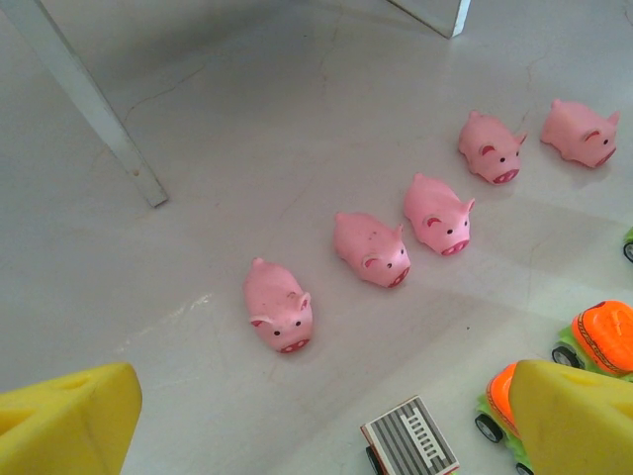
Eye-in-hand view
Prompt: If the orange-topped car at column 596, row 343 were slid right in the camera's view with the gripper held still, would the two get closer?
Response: No.

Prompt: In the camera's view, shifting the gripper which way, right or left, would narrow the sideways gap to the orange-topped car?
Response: Right.

